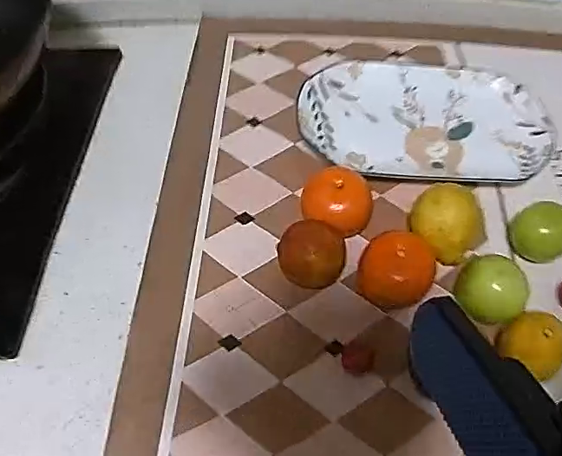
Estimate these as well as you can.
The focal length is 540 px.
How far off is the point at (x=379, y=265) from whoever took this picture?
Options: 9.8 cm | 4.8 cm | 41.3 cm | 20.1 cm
41.3 cm
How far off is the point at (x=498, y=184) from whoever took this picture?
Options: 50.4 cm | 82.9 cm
50.4 cm
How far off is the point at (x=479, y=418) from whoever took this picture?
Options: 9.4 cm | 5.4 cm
9.4 cm
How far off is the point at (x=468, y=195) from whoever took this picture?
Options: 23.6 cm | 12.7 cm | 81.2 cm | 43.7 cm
43.7 cm
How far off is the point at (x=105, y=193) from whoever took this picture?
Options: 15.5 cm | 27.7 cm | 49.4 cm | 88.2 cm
49.4 cm
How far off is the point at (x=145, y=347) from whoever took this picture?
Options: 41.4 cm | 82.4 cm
41.4 cm
